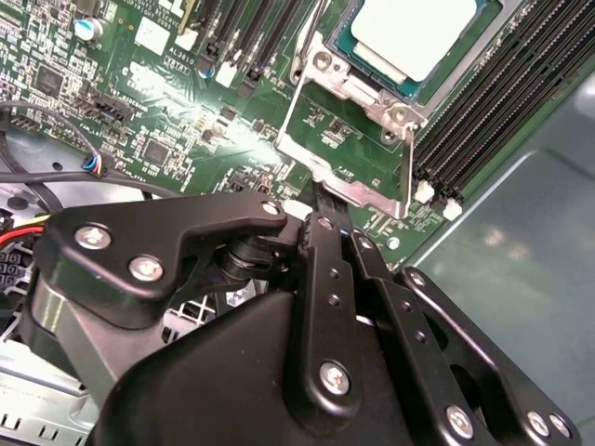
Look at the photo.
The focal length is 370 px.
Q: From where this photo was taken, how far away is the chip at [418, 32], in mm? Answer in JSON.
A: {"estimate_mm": 159}
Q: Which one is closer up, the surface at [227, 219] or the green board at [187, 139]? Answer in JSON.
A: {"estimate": "surface at [227, 219]"}
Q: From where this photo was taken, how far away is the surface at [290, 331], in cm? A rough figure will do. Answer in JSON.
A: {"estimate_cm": 8}
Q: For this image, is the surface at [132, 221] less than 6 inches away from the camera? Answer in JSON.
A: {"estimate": true}
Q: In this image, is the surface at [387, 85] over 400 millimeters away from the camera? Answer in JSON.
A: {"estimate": false}
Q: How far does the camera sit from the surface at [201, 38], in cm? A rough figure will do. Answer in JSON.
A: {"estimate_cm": 16}
